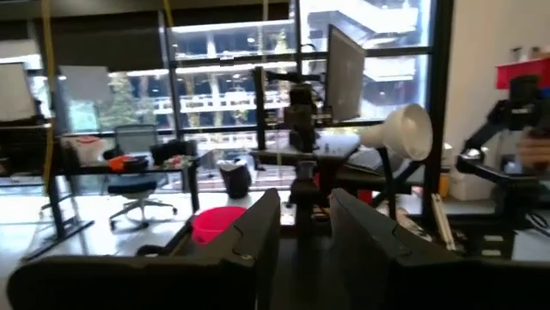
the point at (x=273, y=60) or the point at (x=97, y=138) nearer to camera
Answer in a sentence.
The point at (x=273, y=60) and the point at (x=97, y=138) differ in depth, and the closer of them is the point at (x=97, y=138).
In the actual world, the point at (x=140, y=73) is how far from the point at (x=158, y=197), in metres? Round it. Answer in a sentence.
The distance separating the point at (x=140, y=73) and the point at (x=158, y=197) is roughly 1.5 m.
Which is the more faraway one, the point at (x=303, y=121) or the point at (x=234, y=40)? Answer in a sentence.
Out of the point at (x=303, y=121) and the point at (x=234, y=40), the one further from the camera is the point at (x=234, y=40).
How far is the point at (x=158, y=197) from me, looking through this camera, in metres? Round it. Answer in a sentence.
The camera sees the point at (x=158, y=197) at a depth of 3.3 m.
